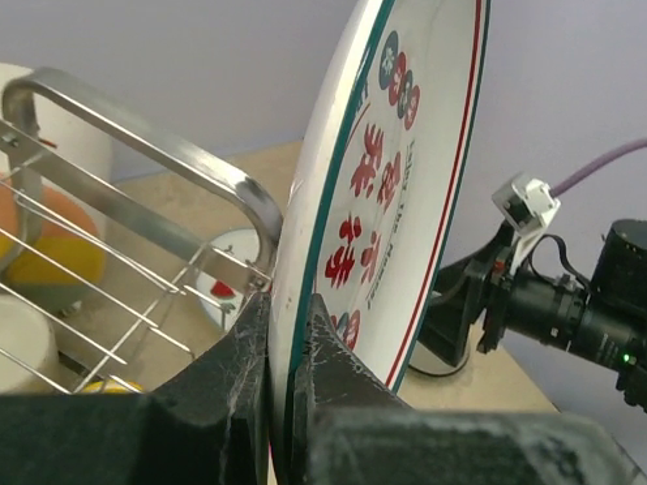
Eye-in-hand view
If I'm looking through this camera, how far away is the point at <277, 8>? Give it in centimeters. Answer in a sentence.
Looking through the camera, the point at <277, 8> is about 73.5cm away.
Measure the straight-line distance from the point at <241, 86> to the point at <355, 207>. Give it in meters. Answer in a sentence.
Measured point to point, the point at <241, 86> and the point at <355, 207> are 0.702m apart.
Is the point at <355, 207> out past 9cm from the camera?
yes
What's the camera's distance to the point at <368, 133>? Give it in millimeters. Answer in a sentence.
In camera coordinates, the point at <368, 133> has a depth of 157mm.
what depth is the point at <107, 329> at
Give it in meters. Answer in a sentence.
The point at <107, 329> lies at roughly 0.642m from the camera.
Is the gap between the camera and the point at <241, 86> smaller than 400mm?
no
